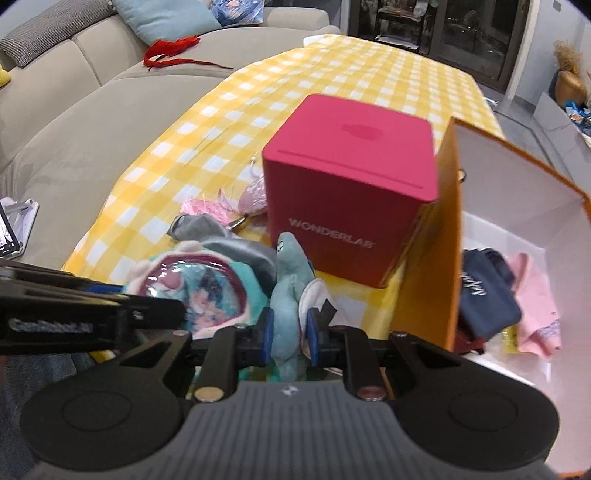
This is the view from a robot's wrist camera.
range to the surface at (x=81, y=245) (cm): 27.0
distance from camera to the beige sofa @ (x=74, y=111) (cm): 54.9
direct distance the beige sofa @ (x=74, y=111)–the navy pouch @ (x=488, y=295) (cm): 98.8
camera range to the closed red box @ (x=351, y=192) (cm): 16.4
